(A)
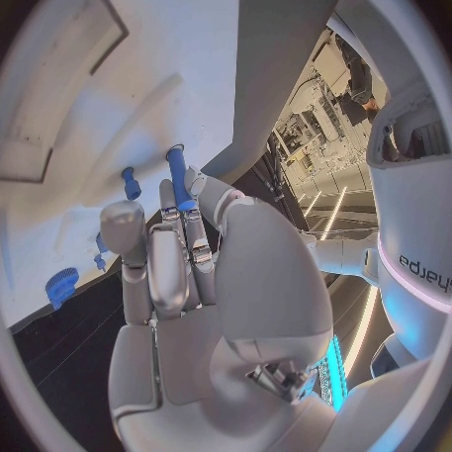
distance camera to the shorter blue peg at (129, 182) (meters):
0.09
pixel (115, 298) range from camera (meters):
0.60
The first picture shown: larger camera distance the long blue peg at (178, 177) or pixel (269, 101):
pixel (269, 101)
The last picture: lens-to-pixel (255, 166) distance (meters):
0.66
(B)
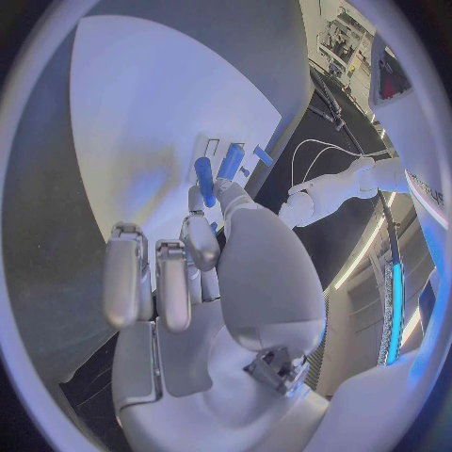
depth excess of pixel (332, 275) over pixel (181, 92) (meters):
0.78
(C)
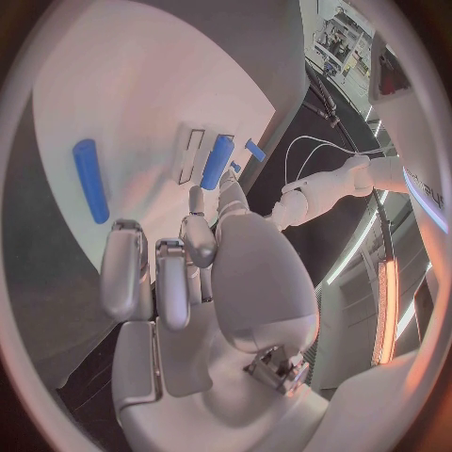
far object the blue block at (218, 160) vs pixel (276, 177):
pixel (276, 177)
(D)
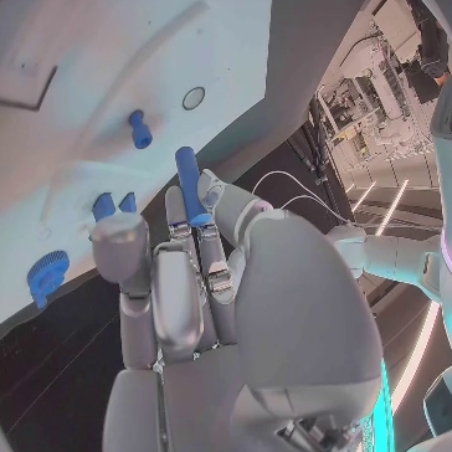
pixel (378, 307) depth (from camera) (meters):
2.27
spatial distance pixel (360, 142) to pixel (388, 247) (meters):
3.48
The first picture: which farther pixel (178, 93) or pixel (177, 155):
pixel (177, 155)
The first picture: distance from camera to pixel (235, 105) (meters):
0.14
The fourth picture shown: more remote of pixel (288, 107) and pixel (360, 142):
pixel (360, 142)
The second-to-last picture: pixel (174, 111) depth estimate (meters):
0.09
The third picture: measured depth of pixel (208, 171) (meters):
0.16
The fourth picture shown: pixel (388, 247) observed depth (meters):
0.27
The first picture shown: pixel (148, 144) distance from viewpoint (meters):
0.09
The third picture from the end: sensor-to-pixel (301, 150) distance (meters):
0.57
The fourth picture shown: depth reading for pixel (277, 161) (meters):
0.62
